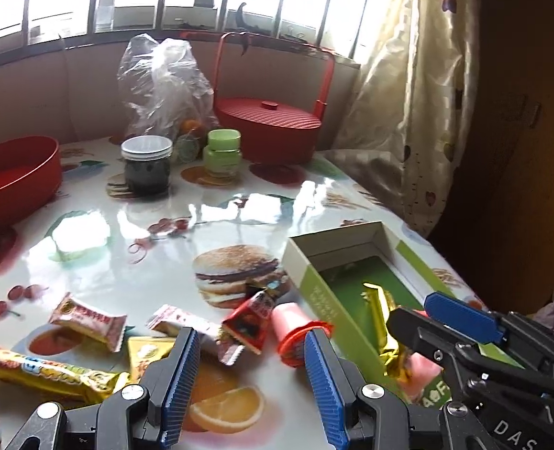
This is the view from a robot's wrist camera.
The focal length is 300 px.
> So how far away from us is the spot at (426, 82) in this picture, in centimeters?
Approximately 65.9 centimeters.
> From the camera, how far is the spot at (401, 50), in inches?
About 27.2 inches.
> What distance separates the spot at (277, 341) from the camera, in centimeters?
23.2 centimeters or so.
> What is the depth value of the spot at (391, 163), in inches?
The spot at (391, 163) sits about 29.1 inches away.
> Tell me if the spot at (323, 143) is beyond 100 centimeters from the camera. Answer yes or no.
no
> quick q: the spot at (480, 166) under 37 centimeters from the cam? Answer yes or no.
no
